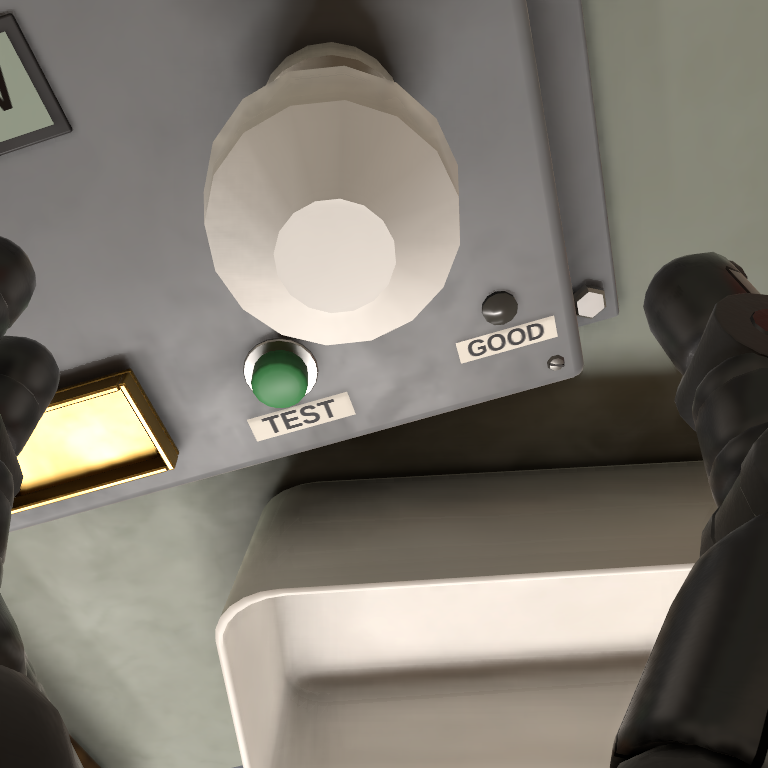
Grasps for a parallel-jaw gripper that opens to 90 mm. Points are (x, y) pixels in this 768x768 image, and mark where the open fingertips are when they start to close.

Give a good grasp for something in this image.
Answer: [[224, 366], [336, 378]]

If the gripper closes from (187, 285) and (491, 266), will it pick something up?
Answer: Yes

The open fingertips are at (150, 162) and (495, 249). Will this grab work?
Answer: Yes

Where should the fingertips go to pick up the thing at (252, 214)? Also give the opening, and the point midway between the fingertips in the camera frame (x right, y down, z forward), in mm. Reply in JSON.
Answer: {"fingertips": [[164, 201], [495, 201]], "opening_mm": 76, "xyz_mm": [-12, -42, 165]}

